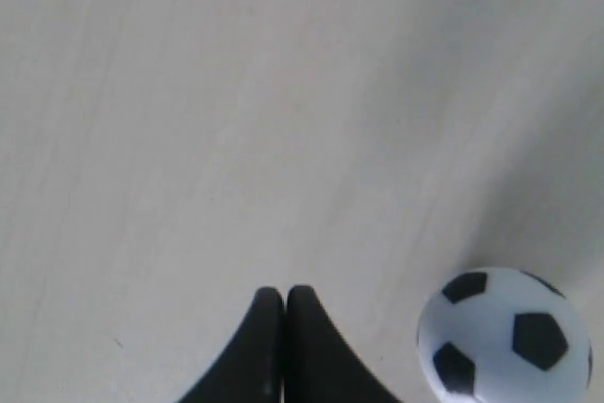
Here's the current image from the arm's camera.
What is the distance between the camera and the ball, in mm? 103 millimetres
Compute the lateral displacement of the ball from the center of the fingertips. Give it in mm. right by 42 millimetres
